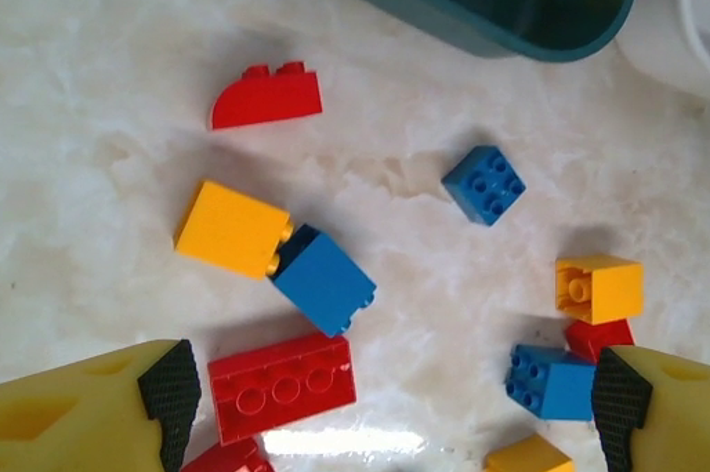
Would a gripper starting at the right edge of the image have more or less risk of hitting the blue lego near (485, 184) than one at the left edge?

more

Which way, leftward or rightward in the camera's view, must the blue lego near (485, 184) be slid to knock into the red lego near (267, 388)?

leftward

